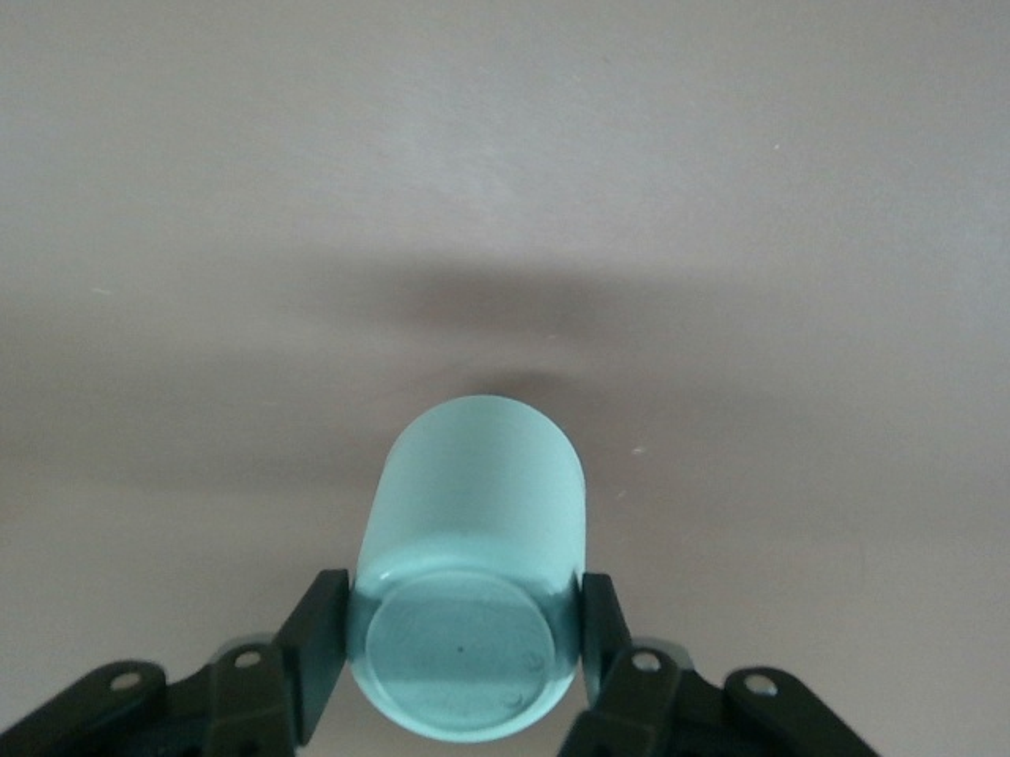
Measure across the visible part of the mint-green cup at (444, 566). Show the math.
Real span ≈ 5.3 cm
Opposite edges: (358, 561), (579, 576)
Span in the image = √((579 − 358)² + (576 − 561)²) = 222 px
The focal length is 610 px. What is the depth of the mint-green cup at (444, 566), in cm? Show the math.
Depth = focal length × real span / span in the image = 610 × 5.3 / 222 = 14.6 cm
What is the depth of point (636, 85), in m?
0.278
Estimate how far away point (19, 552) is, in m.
0.334
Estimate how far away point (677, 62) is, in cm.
27.5
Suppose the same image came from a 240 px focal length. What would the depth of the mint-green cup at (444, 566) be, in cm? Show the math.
Depth = focal length × real span / span in the image = 240 × 5.3 / 222 = 5.7 cm
